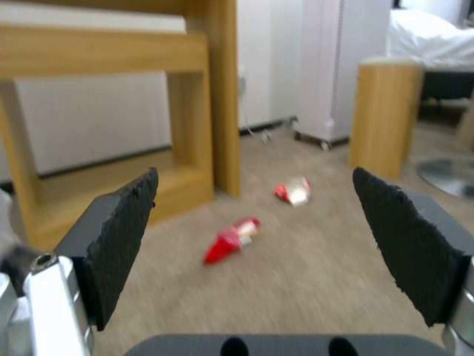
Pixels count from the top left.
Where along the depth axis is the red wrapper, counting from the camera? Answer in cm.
74.1 centimetres
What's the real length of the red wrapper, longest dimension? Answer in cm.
22.4 centimetres
